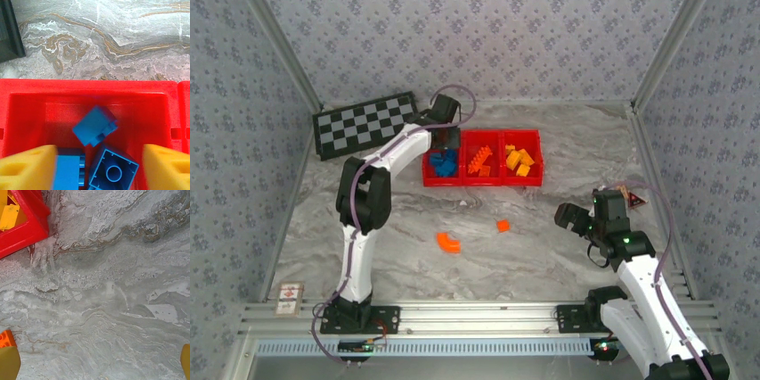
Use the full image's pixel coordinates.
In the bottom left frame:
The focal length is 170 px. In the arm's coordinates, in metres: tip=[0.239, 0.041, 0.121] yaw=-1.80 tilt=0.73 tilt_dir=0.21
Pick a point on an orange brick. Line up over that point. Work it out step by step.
Orange brick: at (4, 339)
Going straight down, the gripper lands at: (132, 338)
Offset right in the picture ≈ -0.187 m
Offset up in the picture ≈ -0.003 m
Picture right, in the arm's axes = (cos(yaw), sin(yaw)) = (cos(-1.80), sin(-1.80)) = (-0.227, -0.974)
Picture up, in the arm's axes = (-sin(yaw), cos(yaw)) = (0.974, -0.227)
Move = offset right * picture right + offset up * picture up = -0.187 * (-0.227, -0.974) + (-0.003) * (0.974, -0.227) = (0.040, 0.183) m
Target = tip + move = (0.239, 0.041) + (0.040, 0.183) = (0.279, 0.224) m
Length of the move = sqrt(0.040^2 + 0.183^2) = 0.187 m
Lined up before the move (within 0.02 m)? 0.187 >= 0.02, so no
